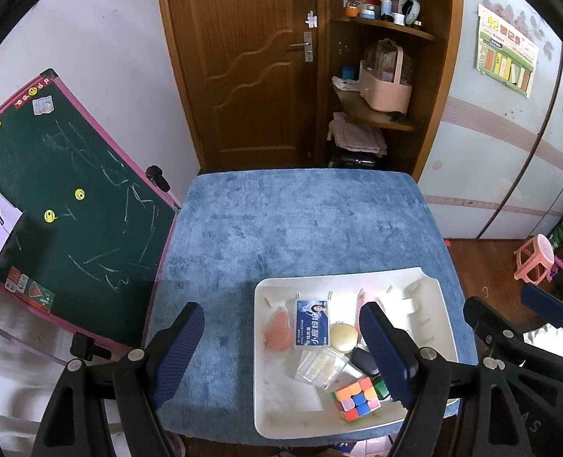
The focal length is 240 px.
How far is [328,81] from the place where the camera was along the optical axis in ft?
3.66

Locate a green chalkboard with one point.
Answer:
(65, 204)

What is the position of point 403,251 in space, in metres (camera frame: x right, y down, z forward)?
(0.261, 0.045, 0.461)

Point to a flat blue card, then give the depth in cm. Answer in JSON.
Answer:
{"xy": [311, 323], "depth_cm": 34.8}

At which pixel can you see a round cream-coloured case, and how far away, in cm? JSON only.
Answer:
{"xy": [343, 337], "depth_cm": 34.5}

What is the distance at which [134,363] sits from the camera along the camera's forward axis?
65 mm

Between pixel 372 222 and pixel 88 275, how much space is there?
0.65 m

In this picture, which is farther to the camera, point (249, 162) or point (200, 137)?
point (249, 162)

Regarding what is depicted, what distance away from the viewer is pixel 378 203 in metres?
0.55

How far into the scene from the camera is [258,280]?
436 mm

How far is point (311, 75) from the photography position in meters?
1.11

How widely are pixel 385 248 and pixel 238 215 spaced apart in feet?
1.09

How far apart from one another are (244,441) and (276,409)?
0.259ft

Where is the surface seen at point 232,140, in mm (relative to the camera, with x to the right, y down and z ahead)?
(-317, -578, 1462)

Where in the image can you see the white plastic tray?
(260, 375)

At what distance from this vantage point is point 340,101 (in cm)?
92.9

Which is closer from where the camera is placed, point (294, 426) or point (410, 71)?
point (294, 426)

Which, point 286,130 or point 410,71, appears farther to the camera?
point 286,130

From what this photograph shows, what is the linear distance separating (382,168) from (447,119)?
19.15 inches

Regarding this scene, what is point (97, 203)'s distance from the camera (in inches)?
17.60

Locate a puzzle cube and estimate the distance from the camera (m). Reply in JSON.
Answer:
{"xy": [356, 400], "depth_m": 0.251}

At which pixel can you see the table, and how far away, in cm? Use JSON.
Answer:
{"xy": [278, 224], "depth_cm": 52.1}

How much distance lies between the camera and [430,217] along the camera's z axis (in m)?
0.52
